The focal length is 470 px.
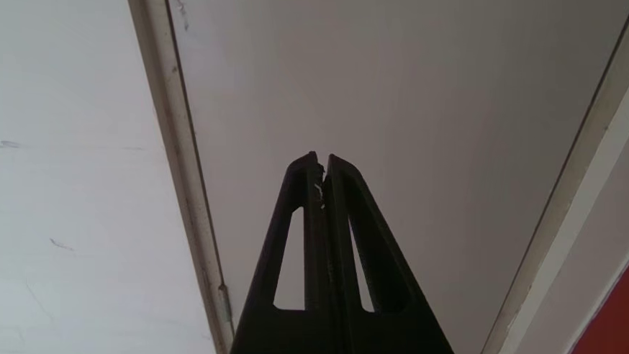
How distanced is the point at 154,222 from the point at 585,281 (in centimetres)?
66.9

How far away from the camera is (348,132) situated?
62.4 centimetres

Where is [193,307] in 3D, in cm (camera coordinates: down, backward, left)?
(23.9, -83.9, 22.3)

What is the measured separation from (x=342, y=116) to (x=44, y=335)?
0.799m

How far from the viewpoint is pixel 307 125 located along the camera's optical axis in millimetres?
620

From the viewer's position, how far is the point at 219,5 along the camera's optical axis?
0.521 meters

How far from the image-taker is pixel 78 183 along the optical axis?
2.157 ft

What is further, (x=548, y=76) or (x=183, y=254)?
(x=183, y=254)

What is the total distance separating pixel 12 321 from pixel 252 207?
24.10 inches

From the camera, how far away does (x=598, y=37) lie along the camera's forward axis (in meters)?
0.537

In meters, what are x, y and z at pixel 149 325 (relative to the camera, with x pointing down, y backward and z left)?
(0.291, -0.888, 0.326)

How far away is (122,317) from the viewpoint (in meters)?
0.874

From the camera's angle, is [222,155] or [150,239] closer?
[222,155]

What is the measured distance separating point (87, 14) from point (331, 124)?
12.40 inches

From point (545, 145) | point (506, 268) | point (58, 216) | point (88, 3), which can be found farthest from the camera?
point (506, 268)

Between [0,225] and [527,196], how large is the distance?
2.676ft

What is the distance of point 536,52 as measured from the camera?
550 millimetres

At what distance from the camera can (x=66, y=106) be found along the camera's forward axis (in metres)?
0.575

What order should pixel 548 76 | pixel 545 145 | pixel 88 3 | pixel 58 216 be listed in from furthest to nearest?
pixel 58 216, pixel 545 145, pixel 548 76, pixel 88 3

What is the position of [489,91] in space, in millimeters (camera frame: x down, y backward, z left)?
(-103, -581, -208)

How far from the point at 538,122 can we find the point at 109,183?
0.583 m

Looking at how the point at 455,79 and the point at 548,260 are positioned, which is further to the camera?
the point at 548,260

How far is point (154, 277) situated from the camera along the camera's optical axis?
78.8cm
